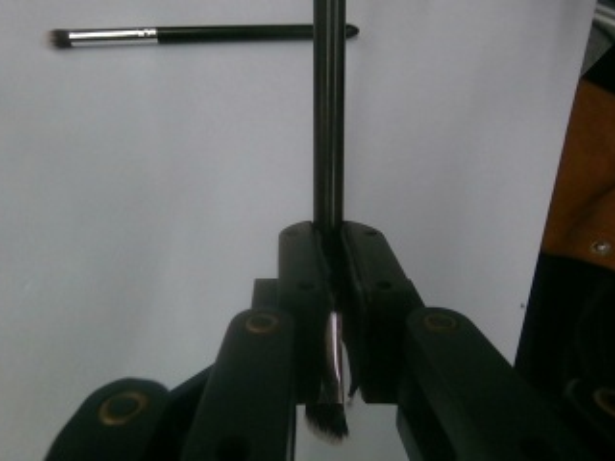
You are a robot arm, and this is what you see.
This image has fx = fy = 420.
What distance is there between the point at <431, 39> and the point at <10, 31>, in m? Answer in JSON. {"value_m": 0.214}
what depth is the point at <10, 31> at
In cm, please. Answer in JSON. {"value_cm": 19.2}
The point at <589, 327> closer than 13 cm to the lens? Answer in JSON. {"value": false}
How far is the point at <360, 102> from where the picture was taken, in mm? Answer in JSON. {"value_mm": 217}
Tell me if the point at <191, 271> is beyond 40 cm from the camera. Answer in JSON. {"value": false}
